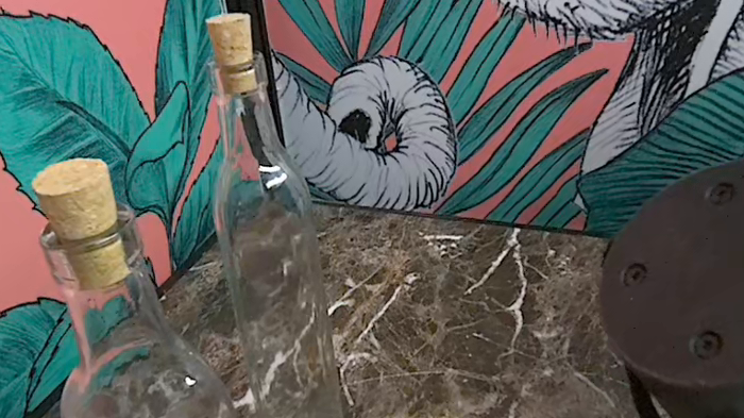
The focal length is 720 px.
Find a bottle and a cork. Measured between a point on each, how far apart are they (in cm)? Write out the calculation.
Bottle: pixel (264, 195), depth ≈ 39.2 cm
Cork: pixel (229, 27), depth ≈ 36.0 cm
Offset across the image ≈ 7.8 cm
Depth offset = 39.2 - 36.0 = 3.2 cm
Distance = √(offset across the image² + depth offset²) = √(7.8² + 3.2²) = 8.4 cm
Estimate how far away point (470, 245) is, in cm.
70.1
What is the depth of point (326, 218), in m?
0.762
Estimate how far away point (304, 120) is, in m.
0.846
